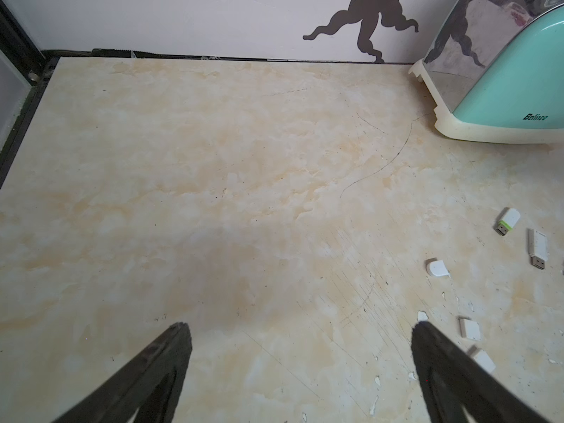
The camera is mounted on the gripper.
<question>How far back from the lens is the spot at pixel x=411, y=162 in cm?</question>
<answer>35.2 centimetres</answer>
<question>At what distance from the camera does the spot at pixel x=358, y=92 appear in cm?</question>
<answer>41.7 centimetres</answer>
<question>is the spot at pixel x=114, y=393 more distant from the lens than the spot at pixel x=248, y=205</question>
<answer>no</answer>
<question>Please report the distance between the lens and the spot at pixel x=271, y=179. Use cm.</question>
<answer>31.6 centimetres</answer>
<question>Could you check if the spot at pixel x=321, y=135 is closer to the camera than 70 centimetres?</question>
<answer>yes</answer>
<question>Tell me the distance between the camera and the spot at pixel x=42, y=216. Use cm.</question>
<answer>26.9 centimetres</answer>
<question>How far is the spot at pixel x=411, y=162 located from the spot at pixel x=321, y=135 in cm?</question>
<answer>14.6 centimetres</answer>
